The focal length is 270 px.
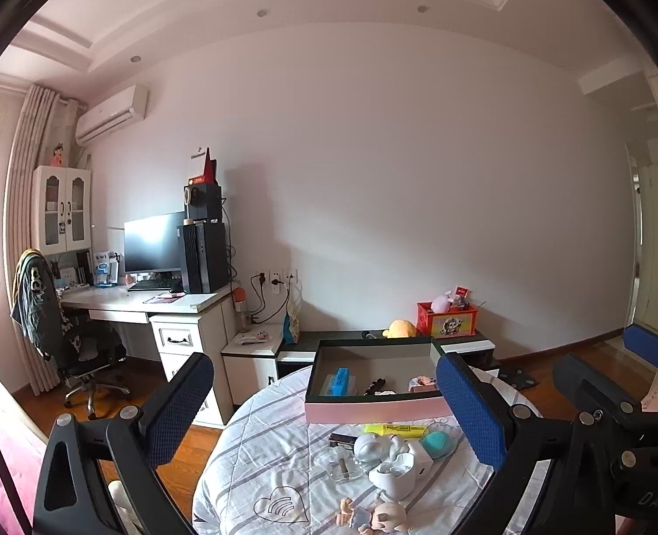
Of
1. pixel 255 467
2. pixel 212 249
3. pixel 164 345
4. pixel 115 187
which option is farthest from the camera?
pixel 115 187

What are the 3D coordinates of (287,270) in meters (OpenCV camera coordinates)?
(-0.242, 0.017, 1.566)

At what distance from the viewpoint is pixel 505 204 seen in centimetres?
147.7

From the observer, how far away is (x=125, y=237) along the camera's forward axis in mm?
1418

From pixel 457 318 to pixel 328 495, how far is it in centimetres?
132.3

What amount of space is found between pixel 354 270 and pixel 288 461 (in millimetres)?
1292

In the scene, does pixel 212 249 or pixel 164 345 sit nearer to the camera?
pixel 164 345

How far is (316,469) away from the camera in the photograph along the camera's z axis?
0.289 meters

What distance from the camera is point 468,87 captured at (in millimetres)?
1396

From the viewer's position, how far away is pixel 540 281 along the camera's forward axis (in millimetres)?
1517

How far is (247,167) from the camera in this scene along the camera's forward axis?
150.6cm

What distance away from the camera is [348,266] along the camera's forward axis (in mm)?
1553

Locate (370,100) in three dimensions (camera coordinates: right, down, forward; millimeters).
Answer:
(265, -1043, 1440)

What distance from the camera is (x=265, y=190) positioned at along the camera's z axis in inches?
59.78

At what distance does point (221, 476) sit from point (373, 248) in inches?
54.86

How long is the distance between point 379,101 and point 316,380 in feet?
5.293

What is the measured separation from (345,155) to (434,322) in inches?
42.00

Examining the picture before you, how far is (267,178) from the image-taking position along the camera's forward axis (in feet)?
4.957

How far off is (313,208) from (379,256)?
46.6cm

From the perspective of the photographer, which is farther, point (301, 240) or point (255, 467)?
point (301, 240)

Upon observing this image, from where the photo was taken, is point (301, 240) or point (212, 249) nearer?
point (212, 249)

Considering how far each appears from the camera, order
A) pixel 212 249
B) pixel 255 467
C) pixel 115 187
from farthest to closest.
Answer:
pixel 115 187
pixel 212 249
pixel 255 467

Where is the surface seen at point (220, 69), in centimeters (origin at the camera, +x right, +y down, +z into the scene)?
(-76.2, -142.6, 142.3)
